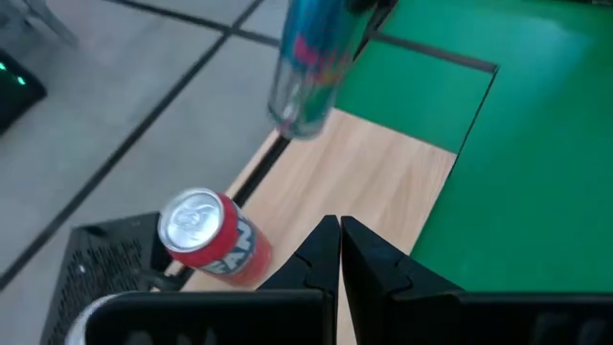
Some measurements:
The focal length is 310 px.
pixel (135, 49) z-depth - 211.0 cm
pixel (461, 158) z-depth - 41.5 cm
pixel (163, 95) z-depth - 183.0 cm
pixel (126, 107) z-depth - 184.0 cm
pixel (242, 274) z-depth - 29.9 cm
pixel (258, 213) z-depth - 37.5 cm
